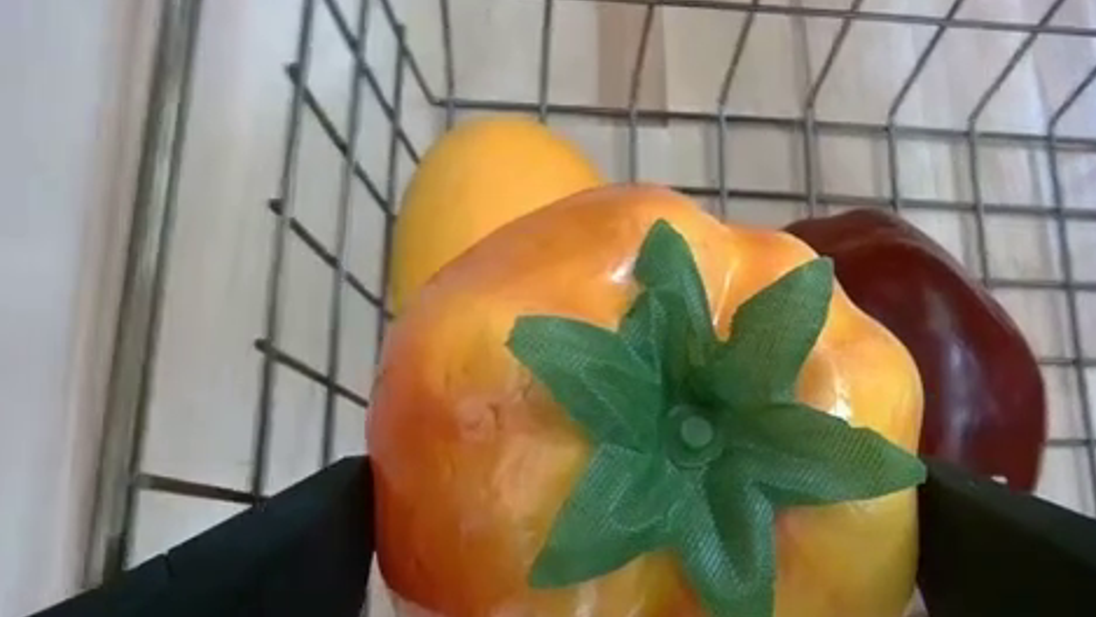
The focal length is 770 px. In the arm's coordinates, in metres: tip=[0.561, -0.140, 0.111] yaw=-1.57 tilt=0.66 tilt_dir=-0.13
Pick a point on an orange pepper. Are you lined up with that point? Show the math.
Orange pepper: pixel (648, 454)
Where the gripper would land if lowered straight down: (660, 499)
Gap right in the image ≈ -0.006 m
Gap up in the image ≈ 0.002 m
Image right, in the arm's axes = (cos(yaw), sin(yaw)) = (cos(-1.57), sin(-1.57)) = (0.001, -1.000)
Image up, in the arm's axes = (-sin(yaw), cos(yaw)) = (1.000, 0.001)
Move = gap right × image right + gap up × image up = -0.006 × (0.001, -1.000) + 0.002 × (1.000, 0.001) = (0.002, 0.006) m
New position = tip + move = (0.561, -0.140) + (0.002, 0.006) = (0.563, -0.134) m
Length of the move = √(0.002² + 0.006²) = 0.006 m
Lined up (within 0.02 m)? 0.006 < 0.02, so yes
